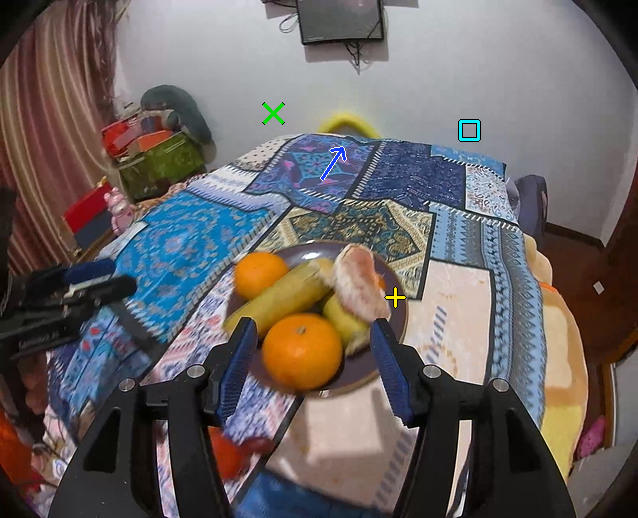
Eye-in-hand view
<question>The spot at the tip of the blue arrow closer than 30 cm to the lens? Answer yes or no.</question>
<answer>No.</answer>
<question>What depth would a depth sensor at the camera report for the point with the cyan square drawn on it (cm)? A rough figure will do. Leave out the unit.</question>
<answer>93</answer>
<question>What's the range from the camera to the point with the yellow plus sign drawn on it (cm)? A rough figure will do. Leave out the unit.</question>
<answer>25</answer>
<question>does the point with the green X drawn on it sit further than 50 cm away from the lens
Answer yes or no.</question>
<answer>Yes.</answer>
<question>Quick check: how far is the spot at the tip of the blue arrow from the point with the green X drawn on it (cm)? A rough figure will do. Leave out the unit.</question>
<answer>93</answer>
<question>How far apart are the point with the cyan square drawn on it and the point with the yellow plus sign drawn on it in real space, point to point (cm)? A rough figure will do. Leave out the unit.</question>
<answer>122</answer>
